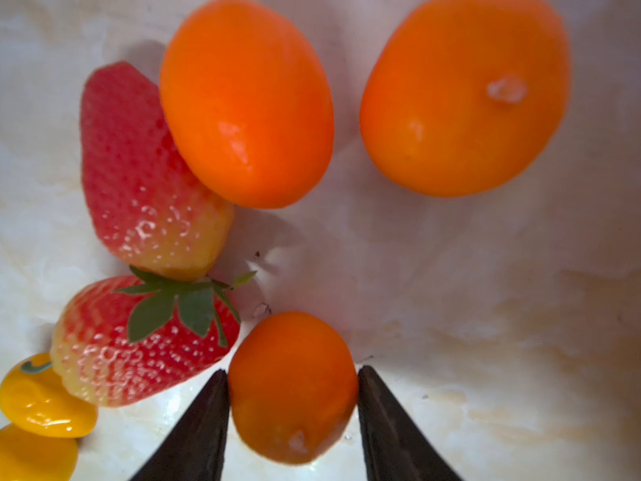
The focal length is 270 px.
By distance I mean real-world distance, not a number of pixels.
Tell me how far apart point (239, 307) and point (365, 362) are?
0.172 ft

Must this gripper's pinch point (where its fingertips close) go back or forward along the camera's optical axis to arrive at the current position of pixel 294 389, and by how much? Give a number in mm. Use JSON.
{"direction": "back", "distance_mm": 20}

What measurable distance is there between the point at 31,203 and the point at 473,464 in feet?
0.658

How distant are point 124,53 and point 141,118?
0.116ft

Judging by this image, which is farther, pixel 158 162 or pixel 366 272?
pixel 366 272

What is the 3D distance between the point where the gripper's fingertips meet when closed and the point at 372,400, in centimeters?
2.7

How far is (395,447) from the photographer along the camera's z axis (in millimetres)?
73

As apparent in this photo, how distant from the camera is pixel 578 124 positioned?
0.281 ft

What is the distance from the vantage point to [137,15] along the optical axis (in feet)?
0.252

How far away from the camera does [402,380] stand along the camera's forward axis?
0.360ft

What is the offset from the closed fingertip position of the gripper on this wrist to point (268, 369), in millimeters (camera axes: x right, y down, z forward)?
(-6, -13, -18)

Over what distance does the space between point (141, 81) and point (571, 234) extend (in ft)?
0.447

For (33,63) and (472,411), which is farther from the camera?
(472,411)

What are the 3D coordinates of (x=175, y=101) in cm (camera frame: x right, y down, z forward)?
(-3.1, -2.7, 5.3)

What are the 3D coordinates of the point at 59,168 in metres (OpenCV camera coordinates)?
(-0.096, -0.025, 0.089)

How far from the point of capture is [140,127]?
6.4 cm

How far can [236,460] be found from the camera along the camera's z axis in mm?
123

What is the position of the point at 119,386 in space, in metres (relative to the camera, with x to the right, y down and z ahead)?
(-0.062, 0.042, 0.078)

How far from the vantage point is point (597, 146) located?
8.7cm

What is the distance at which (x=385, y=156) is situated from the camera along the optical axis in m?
0.069

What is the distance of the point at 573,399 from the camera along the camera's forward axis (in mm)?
110

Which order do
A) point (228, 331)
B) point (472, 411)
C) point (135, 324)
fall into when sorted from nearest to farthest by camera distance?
1. point (135, 324)
2. point (228, 331)
3. point (472, 411)

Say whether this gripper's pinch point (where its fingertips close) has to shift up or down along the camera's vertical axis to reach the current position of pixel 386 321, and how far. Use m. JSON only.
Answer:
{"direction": "up", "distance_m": 0.020}

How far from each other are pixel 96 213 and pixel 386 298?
0.093 metres

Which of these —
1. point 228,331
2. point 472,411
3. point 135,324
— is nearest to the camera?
point 135,324

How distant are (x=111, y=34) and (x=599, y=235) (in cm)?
16.6
